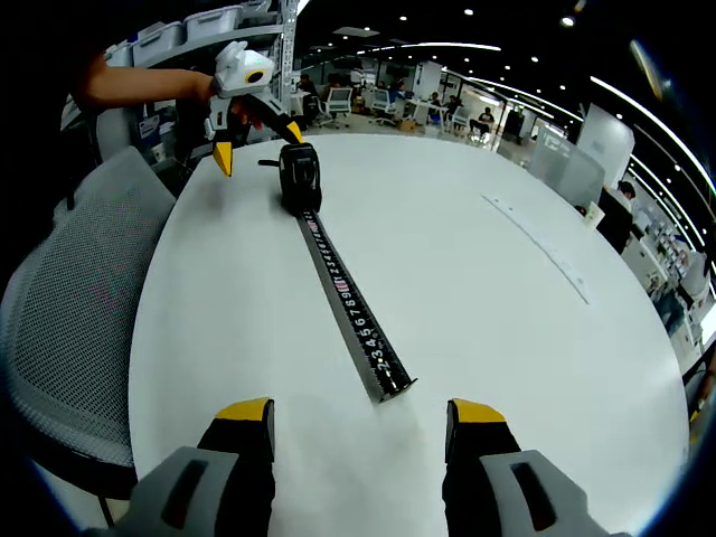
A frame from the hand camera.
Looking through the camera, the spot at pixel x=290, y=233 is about 10.4 inches away.
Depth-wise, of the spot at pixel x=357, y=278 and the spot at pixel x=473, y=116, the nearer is the spot at pixel x=357, y=278.
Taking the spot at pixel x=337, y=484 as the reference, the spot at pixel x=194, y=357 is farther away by 1.6 inches.
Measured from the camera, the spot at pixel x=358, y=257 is 9.7 inches away.
